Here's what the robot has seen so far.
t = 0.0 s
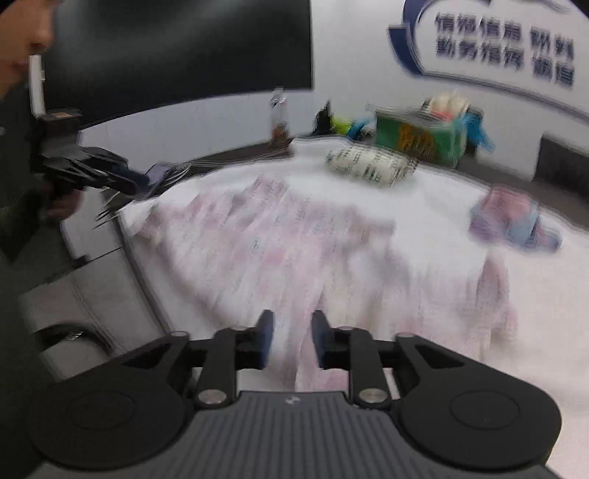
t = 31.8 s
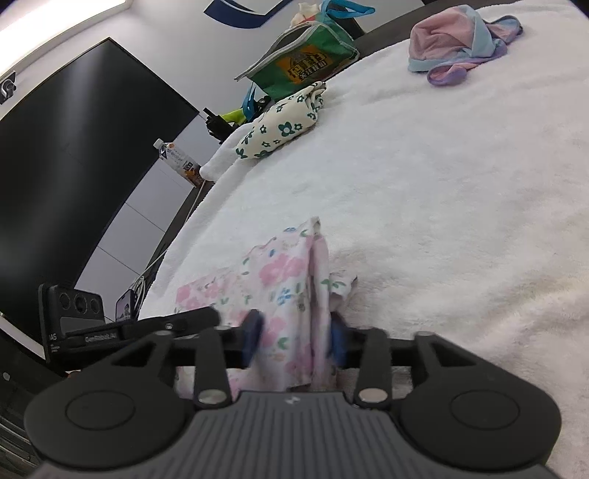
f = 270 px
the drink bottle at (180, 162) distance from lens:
0.75 m.
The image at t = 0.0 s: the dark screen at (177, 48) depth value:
1.47 m.
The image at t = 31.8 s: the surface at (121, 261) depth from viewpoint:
1.64 m.
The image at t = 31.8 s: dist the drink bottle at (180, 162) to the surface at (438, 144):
0.75 m.
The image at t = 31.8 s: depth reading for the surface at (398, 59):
0.35 m.
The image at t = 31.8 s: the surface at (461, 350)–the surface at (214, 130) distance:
0.88 m.
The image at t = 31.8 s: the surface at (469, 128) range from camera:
0.18 m.
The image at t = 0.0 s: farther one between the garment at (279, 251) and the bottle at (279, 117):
The bottle.
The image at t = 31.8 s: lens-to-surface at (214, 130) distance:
0.79 m.
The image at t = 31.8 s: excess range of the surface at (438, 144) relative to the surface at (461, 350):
0.12 m.
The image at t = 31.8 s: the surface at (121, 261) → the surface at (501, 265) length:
2.01 m.
